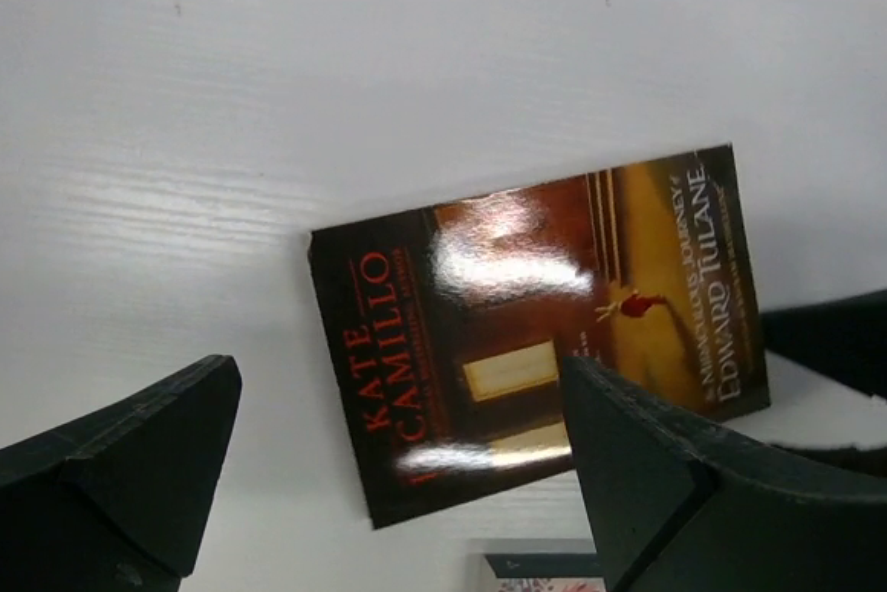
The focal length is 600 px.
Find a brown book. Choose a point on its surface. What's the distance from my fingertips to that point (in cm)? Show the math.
Where the fingertips would meet: at (396, 369), depth ≈ 14.9 cm
Brown book: at (454, 303), depth ≈ 25.1 cm
Ahead = object depth - fingertip depth = 25.1 - 14.9 = 10.2 cm
Right of the fingertips ≈ 2.0 cm
Down from the fingertips ≈ -1.6 cm
Straight-line distance = sqrt(ahead^2 + right^2 + down^2) = sqrt(10.2^2 + 2.0^2 + (-1.6)^2) = 10.5 cm
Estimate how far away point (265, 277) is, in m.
0.245
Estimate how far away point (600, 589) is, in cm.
26.3
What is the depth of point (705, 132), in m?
0.280
